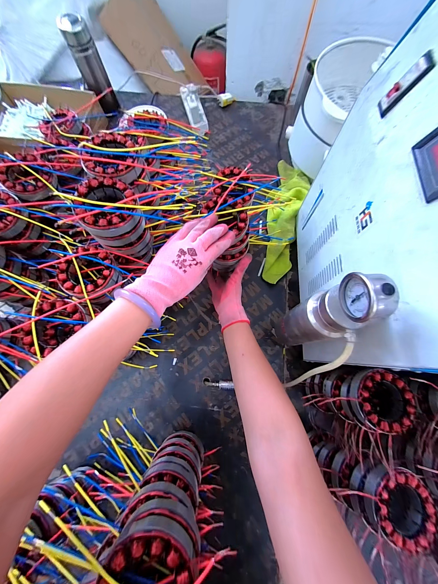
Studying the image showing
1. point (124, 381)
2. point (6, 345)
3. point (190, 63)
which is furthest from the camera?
point (190, 63)

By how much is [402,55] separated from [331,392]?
47.3 cm

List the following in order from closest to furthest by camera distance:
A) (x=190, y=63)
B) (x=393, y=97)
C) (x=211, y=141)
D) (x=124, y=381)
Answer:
1. (x=393, y=97)
2. (x=124, y=381)
3. (x=211, y=141)
4. (x=190, y=63)

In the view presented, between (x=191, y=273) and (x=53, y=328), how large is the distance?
0.251 m

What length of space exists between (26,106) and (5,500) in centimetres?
98.9

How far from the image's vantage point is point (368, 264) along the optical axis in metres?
0.261

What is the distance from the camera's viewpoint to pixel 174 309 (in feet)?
1.761

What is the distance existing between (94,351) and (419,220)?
343 mm

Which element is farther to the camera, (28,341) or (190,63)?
(190,63)

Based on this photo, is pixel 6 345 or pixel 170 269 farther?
pixel 6 345

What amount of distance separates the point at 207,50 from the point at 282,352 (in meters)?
1.302

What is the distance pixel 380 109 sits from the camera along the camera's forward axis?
0.255 m

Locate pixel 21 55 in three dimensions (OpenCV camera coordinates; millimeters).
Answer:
(-607, -728, 640)

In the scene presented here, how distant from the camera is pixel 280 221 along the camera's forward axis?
544 millimetres

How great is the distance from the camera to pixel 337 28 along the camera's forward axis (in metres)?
0.627

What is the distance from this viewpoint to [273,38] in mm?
623

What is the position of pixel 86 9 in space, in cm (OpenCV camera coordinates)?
(-45.0, -95.5, 70.4)

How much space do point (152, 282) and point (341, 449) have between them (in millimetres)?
409

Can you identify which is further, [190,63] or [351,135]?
[190,63]

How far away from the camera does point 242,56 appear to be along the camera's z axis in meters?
0.674

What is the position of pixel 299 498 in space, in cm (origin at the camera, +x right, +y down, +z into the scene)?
(7.6, 19.6, 19.7)

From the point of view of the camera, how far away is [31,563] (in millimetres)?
254

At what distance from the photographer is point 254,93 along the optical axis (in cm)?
77.2
